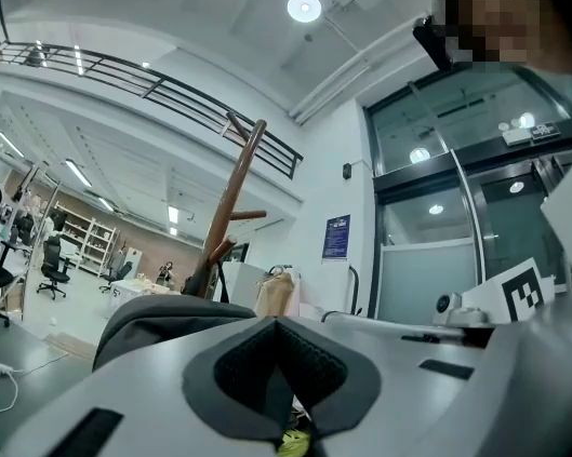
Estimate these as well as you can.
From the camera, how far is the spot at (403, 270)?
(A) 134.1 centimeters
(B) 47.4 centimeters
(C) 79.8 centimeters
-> (A) 134.1 centimeters
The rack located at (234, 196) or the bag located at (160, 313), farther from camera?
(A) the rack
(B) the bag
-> (A) the rack
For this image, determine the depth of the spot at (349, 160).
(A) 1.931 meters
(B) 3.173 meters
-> (A) 1.931 meters
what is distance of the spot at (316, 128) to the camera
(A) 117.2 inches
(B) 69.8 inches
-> (A) 117.2 inches
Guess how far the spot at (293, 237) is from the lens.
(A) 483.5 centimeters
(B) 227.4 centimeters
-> (B) 227.4 centimeters
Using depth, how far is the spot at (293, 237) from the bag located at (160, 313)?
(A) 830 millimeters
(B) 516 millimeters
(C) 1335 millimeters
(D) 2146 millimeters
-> (D) 2146 millimeters
